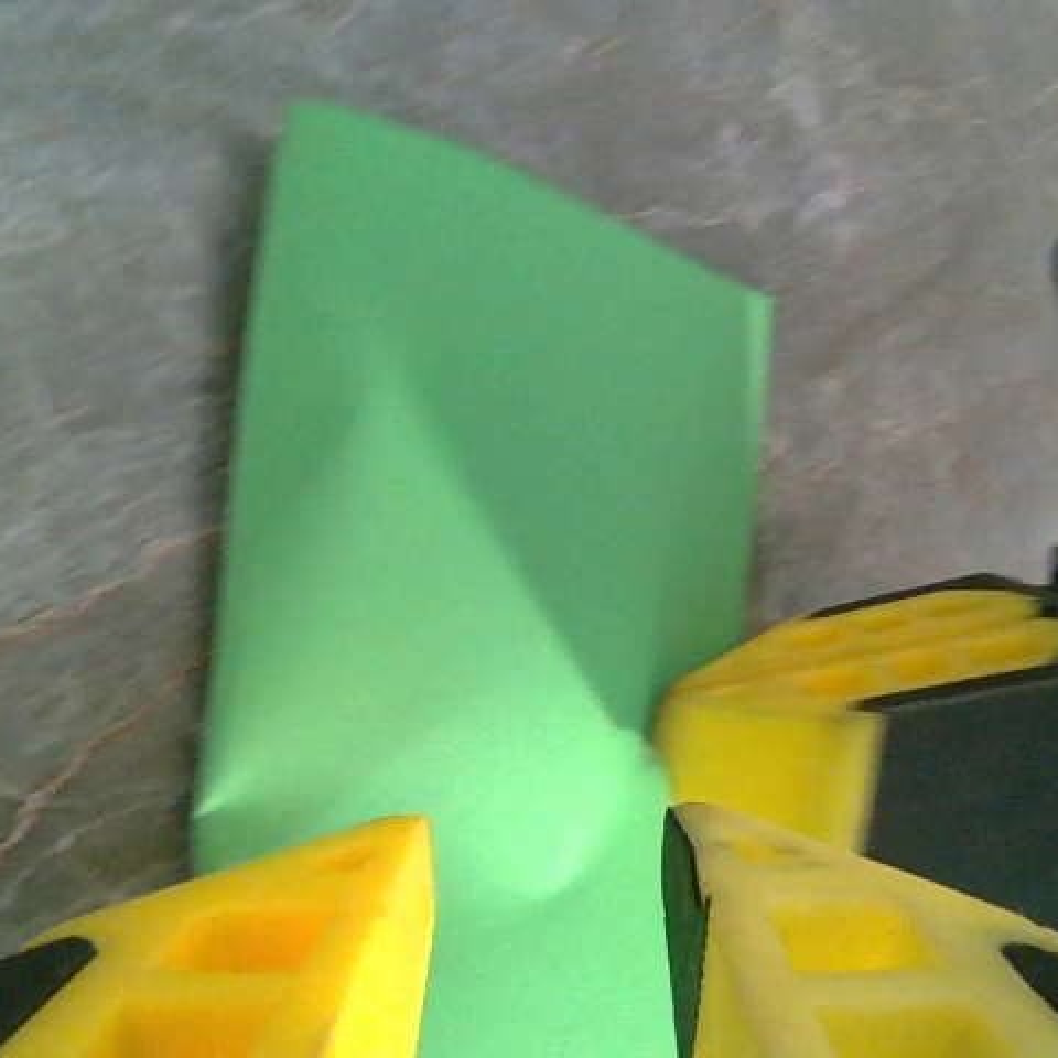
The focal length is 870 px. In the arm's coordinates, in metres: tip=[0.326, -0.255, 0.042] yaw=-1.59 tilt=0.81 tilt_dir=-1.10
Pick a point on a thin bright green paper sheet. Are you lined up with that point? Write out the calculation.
Thin bright green paper sheet: pixel (499, 406)
Spot straight below the gripper: (407, 782)
Offset right in the picture ≈ 0.016 m
Offset up in the picture ≈ 0.049 m
Picture right, in the arm's axes = (cos(yaw), sin(yaw)) = (cos(-1.59), sin(-1.59)) = (-0.019, -1.000)
Picture up, in the arm's axes = (-sin(yaw), cos(yaw)) = (1.000, -0.019)
Move = offset right · picture right + offset up · picture up = 0.016 · (-0.019, -1.000) + 0.049 · (1.000, -0.019) = (0.049, -0.017) m
Target = tip + move = (0.326, -0.255) + (0.049, -0.017) = (0.375, -0.272) m
Distance to move = √(0.049² + (-0.017)²) = 0.052 m
Lined up (within 0.02 m)? 0.052 ≥ 0.02, so no
